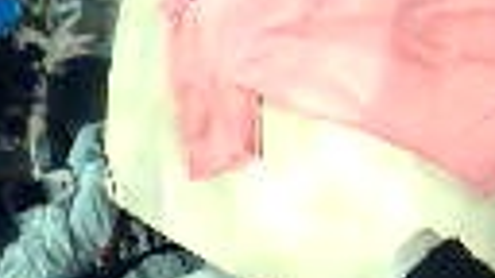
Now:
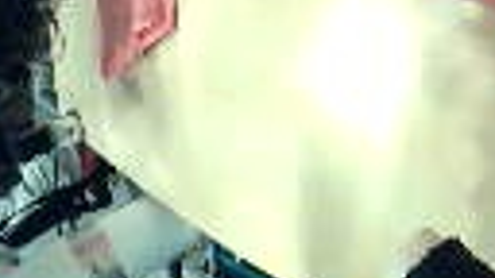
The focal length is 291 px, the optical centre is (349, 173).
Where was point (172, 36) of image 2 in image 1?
[256, 164]
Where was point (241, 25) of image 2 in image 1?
[310, 164]
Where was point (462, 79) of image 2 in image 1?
[427, 198]
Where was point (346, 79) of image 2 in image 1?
[371, 198]
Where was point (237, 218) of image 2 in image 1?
out of view
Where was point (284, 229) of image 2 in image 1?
out of view
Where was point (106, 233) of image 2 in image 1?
out of view
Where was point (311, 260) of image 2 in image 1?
out of view
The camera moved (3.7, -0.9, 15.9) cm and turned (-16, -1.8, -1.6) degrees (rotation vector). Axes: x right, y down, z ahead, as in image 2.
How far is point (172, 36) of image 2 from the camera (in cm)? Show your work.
In image 1: (256, 164)
Lens distortion: too large to triangulate
Depth ≈ 20.9 cm
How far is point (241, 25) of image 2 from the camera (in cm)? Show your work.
In image 1: (310, 164)
Lens distortion: too large to triangulate
Depth ≈ 17.4 cm
